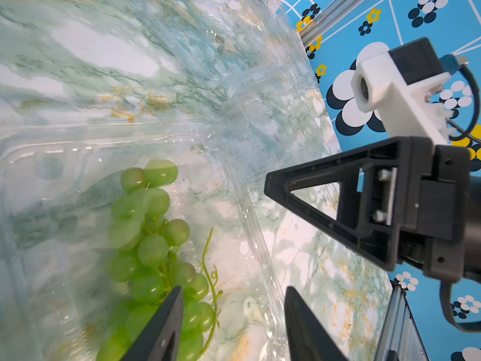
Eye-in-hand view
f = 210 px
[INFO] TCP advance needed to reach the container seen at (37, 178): 0.057m.
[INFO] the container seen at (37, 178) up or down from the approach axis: Up.
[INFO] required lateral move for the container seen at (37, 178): Left.
